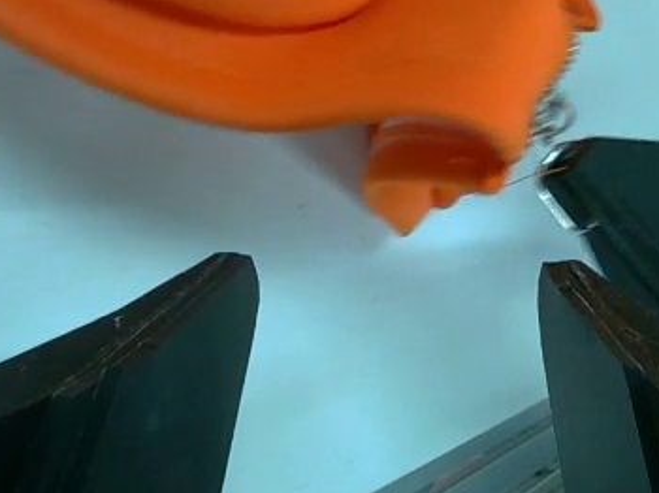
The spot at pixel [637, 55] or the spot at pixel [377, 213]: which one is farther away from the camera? the spot at pixel [637, 55]
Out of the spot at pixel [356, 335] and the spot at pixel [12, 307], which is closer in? the spot at pixel [12, 307]
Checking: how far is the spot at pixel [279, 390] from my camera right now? about 0.27m
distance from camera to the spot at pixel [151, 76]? about 0.17m
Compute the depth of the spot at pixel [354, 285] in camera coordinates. about 0.30m
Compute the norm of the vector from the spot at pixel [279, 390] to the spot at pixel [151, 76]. about 0.14m
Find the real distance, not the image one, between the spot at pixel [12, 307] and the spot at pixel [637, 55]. about 0.45m
